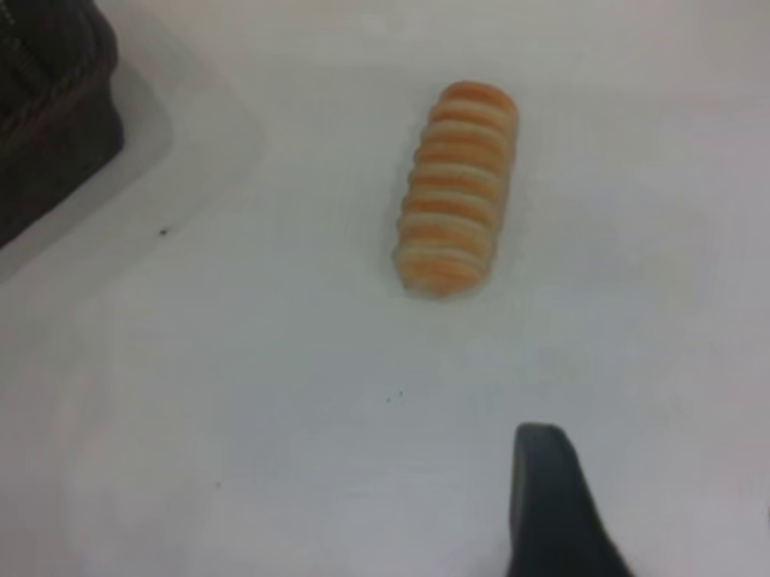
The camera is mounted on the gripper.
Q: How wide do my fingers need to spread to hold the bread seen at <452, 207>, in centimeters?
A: 6.2 centimeters
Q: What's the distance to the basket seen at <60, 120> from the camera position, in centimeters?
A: 45.7 centimeters
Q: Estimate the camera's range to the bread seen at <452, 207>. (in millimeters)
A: 446 millimeters
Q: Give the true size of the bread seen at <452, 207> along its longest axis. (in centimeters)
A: 14.1 centimeters
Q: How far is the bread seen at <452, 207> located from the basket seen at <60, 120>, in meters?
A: 0.248 meters
